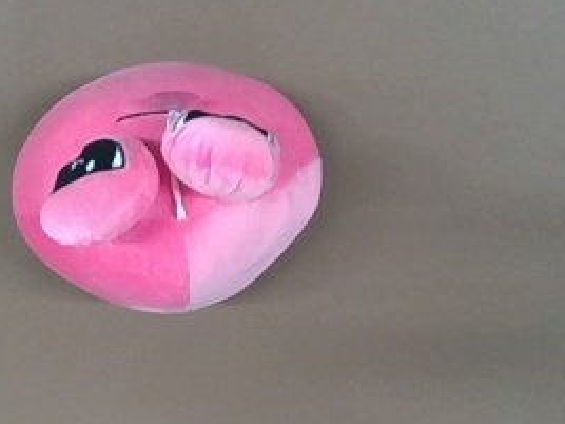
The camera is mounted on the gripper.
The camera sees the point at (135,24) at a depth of 0.546m.
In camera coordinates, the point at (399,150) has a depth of 0.585m.
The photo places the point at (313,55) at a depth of 0.563m.
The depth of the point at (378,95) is 0.574m.
